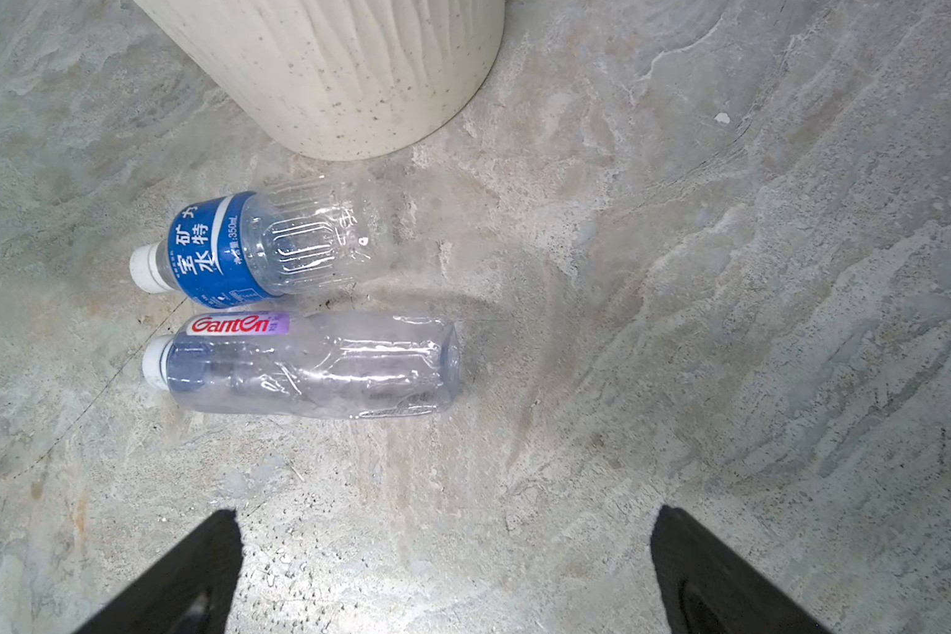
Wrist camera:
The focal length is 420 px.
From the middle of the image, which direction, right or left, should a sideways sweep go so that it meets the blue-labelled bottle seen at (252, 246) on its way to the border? Left
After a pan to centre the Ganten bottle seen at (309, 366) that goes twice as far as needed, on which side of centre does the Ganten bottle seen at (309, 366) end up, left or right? Right
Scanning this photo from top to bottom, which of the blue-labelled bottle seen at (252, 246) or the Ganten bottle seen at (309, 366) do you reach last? The Ganten bottle
